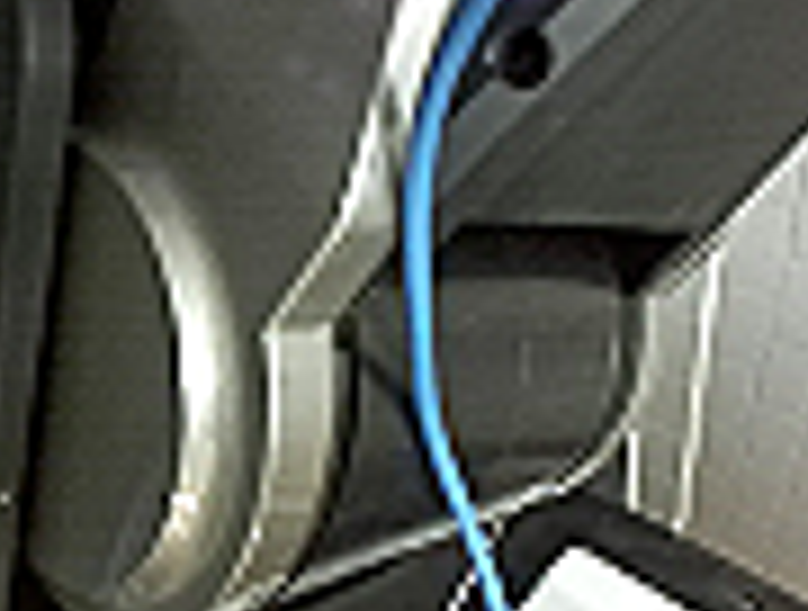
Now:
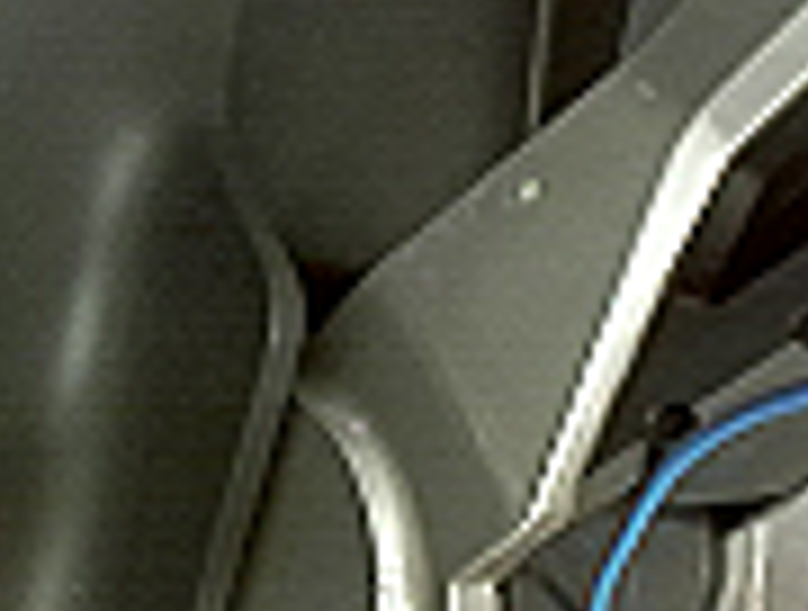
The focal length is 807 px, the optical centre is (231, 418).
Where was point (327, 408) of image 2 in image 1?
[118, 156]
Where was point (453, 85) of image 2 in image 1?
out of view
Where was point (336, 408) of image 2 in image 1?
[129, 155]
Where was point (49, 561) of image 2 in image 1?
out of view
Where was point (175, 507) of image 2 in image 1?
out of view
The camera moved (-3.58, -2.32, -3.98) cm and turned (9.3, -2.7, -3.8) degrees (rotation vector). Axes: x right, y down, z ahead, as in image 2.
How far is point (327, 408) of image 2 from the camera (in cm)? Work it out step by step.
In image 1: (118, 156)
Lens distortion: small
Without the rotation = (118, 156) rotated by (-9.3, 2.7, 3.8) degrees = (173, 290)
Parallax in x = 173 - 327 = -154 px
Pixels from centre = 173 - 231 = -58 px
Depth = (focal length * move right - pixels from centre * move ahead) / parallax = (807 * (-3.58) - (-58) * (-3.98)) / (-154) = (-2889.06 - 230.84) / (-154) = -3119.9 / (-154) = 20.3 cm
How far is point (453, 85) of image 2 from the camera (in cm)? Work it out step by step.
In image 1: out of view, so can't triangulate
Depth by eye ~ 30.5 cm
